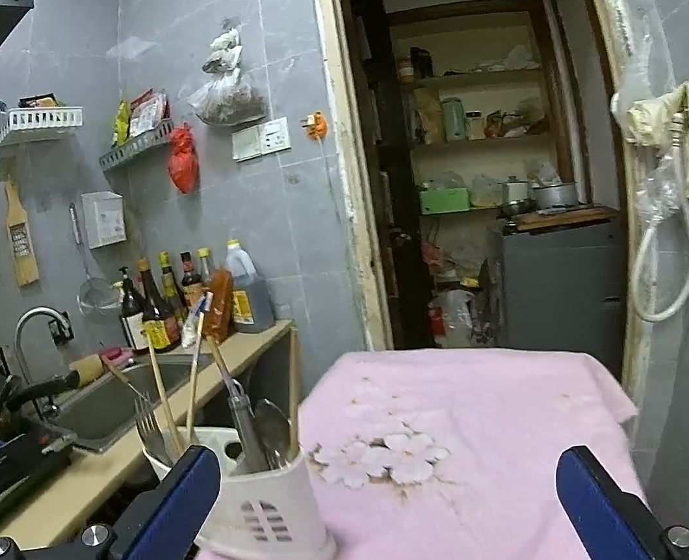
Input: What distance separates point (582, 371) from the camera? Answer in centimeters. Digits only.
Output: 56.4
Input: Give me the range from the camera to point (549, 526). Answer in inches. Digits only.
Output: 11.6
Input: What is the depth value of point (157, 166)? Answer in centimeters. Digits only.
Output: 113.5
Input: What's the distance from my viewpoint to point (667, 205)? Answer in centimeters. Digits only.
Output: 60.6
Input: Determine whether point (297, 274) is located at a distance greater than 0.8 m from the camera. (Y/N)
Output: Y
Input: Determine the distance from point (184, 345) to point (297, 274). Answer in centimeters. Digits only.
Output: 37.6
